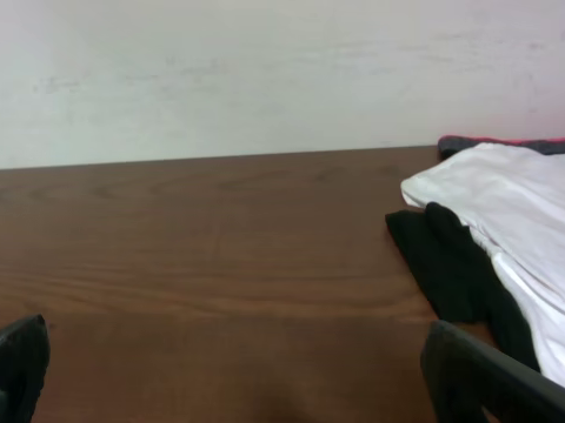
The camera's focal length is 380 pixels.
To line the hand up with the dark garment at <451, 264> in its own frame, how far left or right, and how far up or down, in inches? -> It's 7.2 inches right and 4.2 inches down.
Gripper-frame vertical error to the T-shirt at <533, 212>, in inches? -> Move 3.2 inches down.
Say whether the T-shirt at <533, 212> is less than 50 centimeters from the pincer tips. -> Yes
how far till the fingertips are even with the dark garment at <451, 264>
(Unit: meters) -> About 0.204 meters, forward only.
